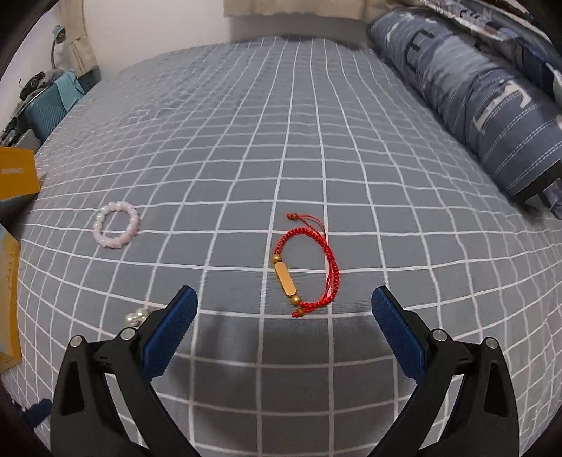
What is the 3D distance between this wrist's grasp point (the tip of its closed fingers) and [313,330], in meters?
0.042

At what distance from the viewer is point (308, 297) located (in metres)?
0.157

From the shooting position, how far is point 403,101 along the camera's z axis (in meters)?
0.429

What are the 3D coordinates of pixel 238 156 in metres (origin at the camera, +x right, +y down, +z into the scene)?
(-0.062, -0.094, 0.264)

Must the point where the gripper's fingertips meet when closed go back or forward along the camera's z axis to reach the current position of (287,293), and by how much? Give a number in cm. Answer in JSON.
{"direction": "forward", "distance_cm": 2.5}

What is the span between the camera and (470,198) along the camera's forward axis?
0.220 meters

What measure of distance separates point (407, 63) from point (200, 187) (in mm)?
655

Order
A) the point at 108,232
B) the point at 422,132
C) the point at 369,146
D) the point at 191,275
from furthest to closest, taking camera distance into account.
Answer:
the point at 422,132 → the point at 369,146 → the point at 108,232 → the point at 191,275

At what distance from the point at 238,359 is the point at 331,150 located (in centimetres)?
25.9

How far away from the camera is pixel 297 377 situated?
12.3 centimetres

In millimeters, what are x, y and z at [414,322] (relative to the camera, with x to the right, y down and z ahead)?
(54, 39, 74)

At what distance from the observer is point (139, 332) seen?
0.064m

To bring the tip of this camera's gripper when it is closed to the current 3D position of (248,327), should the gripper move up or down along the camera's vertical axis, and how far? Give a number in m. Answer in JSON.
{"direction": "down", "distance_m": 0.034}

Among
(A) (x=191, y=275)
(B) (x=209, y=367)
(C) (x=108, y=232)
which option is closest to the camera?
(B) (x=209, y=367)

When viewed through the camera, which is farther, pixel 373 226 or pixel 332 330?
pixel 373 226

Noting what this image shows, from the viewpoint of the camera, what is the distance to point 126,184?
0.237 metres

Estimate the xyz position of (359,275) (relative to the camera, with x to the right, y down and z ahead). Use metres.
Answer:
(0.059, 0.037, 0.167)

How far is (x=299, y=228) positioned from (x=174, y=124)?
12.93 inches

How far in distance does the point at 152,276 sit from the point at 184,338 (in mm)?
64

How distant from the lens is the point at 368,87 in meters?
0.458

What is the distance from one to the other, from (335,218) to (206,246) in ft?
0.400

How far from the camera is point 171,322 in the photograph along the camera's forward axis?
7.9 cm

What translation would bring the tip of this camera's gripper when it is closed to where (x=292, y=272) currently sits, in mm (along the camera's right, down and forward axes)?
(3, -2, 39)

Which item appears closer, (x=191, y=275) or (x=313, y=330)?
(x=313, y=330)

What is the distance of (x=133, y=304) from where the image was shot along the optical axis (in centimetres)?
14.4

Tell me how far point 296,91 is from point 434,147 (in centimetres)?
31.3
